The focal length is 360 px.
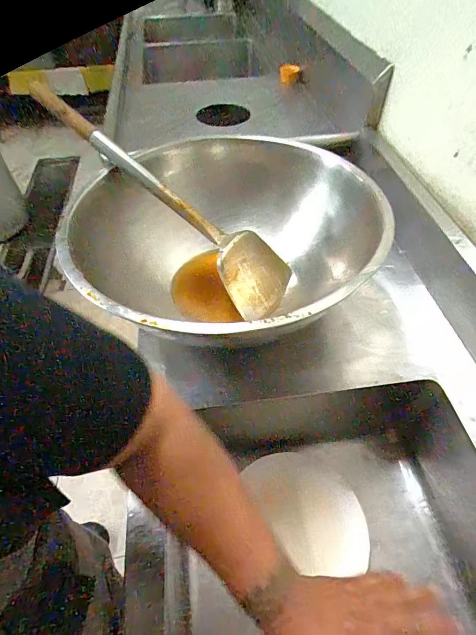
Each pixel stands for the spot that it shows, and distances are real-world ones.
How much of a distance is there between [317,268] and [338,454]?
1.210 ft

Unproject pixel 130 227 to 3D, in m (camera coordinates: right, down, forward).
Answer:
(-0.233, -0.196, 0.782)

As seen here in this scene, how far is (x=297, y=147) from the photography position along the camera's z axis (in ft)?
2.35

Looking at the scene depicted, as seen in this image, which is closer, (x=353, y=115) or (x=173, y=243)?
(x=173, y=243)

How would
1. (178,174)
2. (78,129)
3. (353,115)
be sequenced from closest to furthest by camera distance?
1. (78,129)
2. (178,174)
3. (353,115)

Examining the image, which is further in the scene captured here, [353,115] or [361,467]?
[353,115]

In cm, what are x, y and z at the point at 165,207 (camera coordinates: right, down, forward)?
(-14.0, -21.1, 69.4)

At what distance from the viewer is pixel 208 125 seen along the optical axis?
715mm

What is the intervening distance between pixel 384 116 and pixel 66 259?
84.9cm

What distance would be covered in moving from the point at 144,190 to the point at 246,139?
25.0 centimetres

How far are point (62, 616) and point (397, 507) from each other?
1.872 ft

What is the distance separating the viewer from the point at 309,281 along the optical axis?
2.364 feet

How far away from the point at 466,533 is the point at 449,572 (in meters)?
0.07

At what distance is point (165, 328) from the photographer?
0.43 meters

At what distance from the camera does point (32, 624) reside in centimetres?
34.6

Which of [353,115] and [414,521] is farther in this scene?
[353,115]

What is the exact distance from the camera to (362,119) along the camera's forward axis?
922 mm

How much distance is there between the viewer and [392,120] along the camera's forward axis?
89.7 centimetres

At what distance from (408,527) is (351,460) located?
141 mm

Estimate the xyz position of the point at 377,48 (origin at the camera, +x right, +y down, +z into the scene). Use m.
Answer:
(0.290, -0.558, 0.751)

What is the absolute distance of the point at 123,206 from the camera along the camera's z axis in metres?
0.73

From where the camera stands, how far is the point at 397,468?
0.70m

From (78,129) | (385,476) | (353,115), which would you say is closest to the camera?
(78,129)
